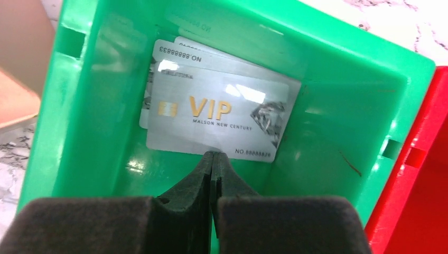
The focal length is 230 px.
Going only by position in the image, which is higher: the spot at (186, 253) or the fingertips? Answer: the fingertips
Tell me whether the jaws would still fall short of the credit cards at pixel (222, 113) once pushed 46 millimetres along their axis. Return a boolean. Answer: false
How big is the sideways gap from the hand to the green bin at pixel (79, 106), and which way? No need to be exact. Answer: left by 36 millimetres
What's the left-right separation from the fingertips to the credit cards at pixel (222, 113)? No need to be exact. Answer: right by 5 millimetres
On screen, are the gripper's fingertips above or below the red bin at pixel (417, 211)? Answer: above
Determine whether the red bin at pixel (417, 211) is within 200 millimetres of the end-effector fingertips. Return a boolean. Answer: true
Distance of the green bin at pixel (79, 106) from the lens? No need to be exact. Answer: 66 millimetres
